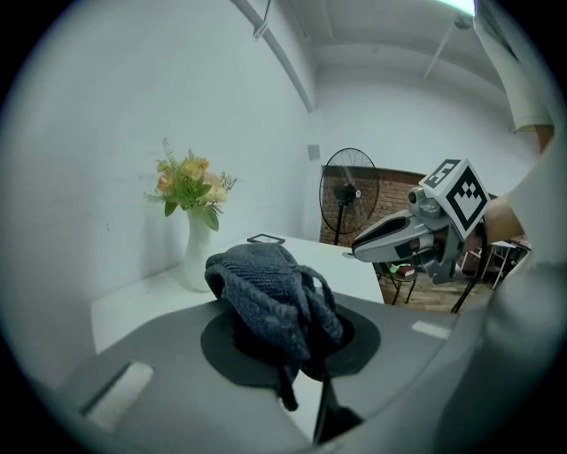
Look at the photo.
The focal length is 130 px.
please estimate depth for the cloth at (271, 292)
(in cm) Format: JSON Answer: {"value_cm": 7.4}
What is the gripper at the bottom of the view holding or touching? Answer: It appears to be holding a dark blue-grey knitted cloth item.
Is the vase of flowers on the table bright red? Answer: No, the vase is white.
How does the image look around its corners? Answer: Dark, with a fisheye vignette.
Estimate the camera's range to point (309, 248). (in cm) Format: JSON Answer: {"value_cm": 58.3}
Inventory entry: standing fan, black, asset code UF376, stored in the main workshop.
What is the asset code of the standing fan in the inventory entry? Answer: UF376
